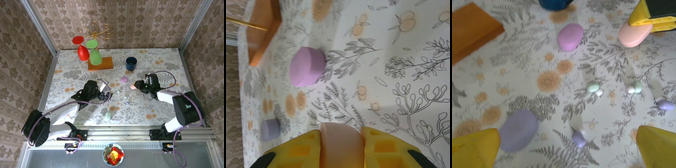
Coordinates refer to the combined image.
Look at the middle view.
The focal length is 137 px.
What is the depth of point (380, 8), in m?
0.117
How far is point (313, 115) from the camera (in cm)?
19.3
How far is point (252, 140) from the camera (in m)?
0.458
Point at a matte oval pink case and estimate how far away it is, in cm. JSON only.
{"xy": [339, 143], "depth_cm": 6.9}
